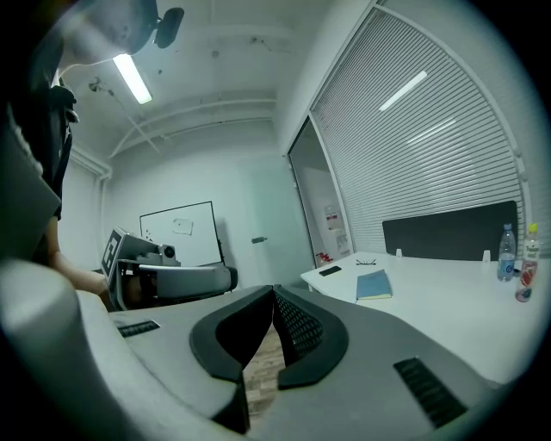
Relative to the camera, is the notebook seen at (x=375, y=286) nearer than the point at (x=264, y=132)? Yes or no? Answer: yes
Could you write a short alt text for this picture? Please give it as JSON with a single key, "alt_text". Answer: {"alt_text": "Wide fisheye view of a white office room with a desk, blinds and a whiteboard, seen from behind a dark gripper"}
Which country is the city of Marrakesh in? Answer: Morocco
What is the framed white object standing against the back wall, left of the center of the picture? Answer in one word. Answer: Whiteboard
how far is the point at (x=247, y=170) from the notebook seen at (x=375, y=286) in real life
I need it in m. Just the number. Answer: 2.1
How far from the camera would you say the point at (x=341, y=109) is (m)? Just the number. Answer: 0.9
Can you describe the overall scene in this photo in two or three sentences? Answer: This is a fisheye view of a bright, white-walled office room, with dark gripper jaws in the foreground. A white desk along the right side holds a few items beneath a large window with closed blinds, while a whiteboard stands at the back. Part of a person is visible at the left edge.
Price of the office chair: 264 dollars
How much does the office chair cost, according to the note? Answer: The office chair costs 264 dollars.
